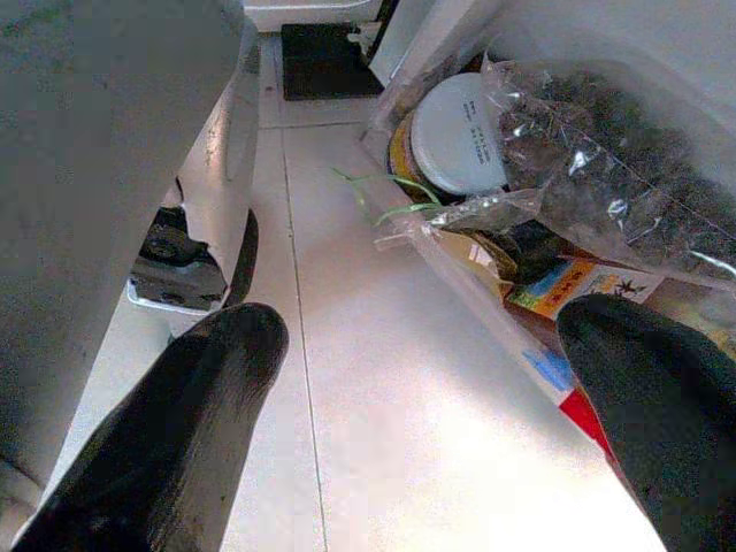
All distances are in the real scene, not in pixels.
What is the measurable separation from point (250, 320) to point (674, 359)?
0.072m

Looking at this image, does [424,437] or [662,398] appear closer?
[662,398]

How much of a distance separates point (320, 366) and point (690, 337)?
490 millimetres

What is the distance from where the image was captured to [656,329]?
3.06 inches

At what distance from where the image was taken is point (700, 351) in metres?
0.070

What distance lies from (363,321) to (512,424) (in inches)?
8.27

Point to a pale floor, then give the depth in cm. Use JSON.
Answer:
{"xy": [380, 438], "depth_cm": 53.7}

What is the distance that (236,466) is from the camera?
8.0cm

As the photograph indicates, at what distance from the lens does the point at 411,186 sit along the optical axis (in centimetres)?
47.9

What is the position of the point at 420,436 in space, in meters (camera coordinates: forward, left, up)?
(0.540, -0.061, -0.193)

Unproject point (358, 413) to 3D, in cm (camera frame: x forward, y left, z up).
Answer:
(53.6, 1.1, -16.5)

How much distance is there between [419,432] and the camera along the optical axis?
0.540m

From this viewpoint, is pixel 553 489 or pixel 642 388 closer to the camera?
pixel 642 388

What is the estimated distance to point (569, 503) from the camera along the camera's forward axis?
1.810 ft

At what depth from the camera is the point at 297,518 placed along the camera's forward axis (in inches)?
20.57

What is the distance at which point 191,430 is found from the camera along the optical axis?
61 mm

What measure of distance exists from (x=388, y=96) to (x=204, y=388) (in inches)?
17.91
